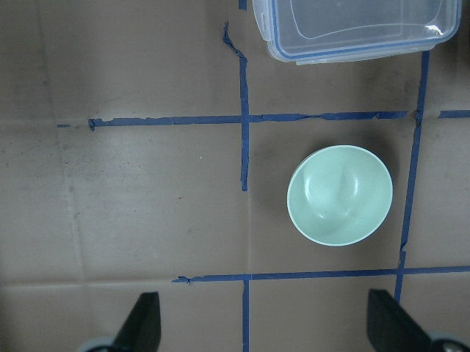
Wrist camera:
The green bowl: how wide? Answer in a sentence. In reality, the green bowl is 13.3 cm wide.
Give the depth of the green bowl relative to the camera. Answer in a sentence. Relative to the camera, the green bowl sits at a depth of 48.3 cm.
